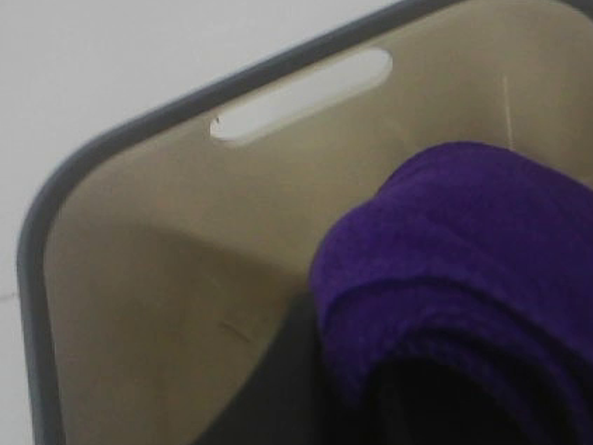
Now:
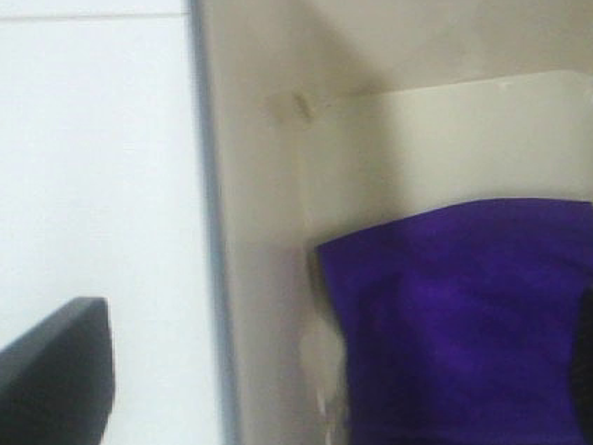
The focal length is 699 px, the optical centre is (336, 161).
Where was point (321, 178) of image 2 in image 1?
hidden
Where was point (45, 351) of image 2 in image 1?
on the gripper
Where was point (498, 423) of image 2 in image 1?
out of view
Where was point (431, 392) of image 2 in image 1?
out of view
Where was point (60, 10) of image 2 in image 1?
out of view
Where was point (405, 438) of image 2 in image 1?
out of view
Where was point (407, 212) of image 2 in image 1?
hidden
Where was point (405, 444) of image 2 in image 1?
out of view
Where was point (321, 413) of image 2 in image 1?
out of view
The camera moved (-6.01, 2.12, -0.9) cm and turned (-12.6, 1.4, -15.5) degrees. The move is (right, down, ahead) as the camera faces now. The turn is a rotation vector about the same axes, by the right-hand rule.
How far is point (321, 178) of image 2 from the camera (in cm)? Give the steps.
Same point in image 1: hidden, so can't triangulate
Depth ≈ 43.7 cm
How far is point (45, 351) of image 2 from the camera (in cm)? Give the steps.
Same point in image 1: it moves with the camera, so can't triangulate
Depth ≈ 9.3 cm
